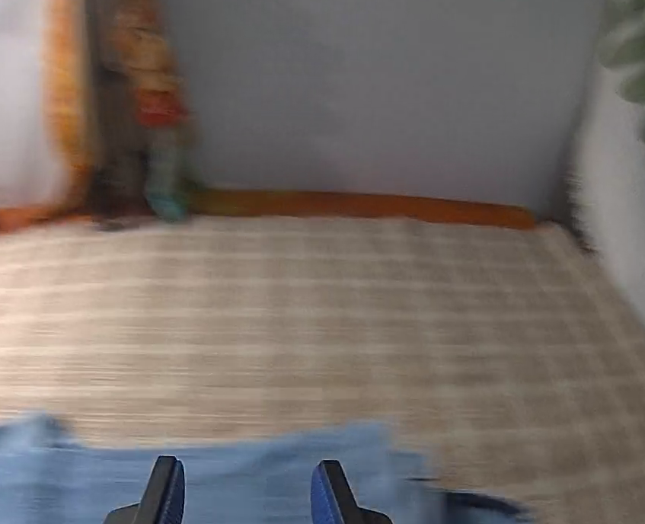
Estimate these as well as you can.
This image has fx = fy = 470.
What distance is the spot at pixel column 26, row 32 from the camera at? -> Approx. 37.7 centimetres
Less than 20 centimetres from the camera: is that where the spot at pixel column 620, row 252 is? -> Nope
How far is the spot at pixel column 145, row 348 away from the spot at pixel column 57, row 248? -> Approx. 18.7 centimetres
